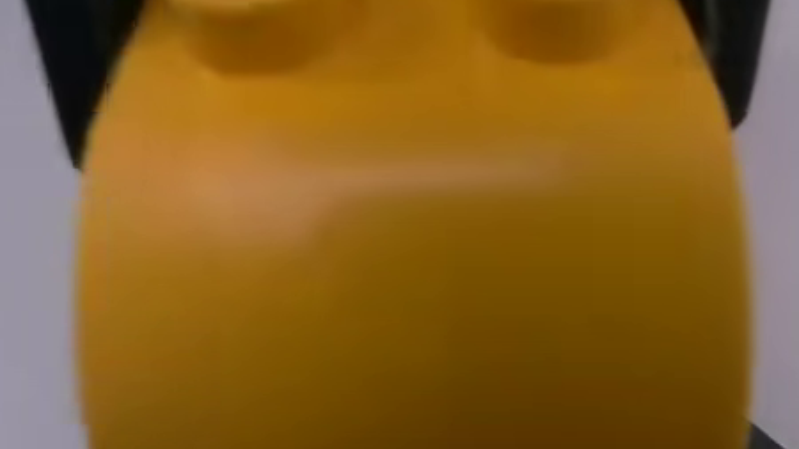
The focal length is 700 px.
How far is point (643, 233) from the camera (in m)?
0.04
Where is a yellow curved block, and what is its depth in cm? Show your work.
Pixel: (414, 345)
Opposite edges: (82, 189), (741, 189)
Apparent size = 741 - 82 = 659 px
Real size ≈ 3.4 cm
Depth = focal length · real size / apparent size = 700 · 3.4 / 659 = 3.6 cm
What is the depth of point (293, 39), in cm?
3.8
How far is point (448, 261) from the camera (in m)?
0.04
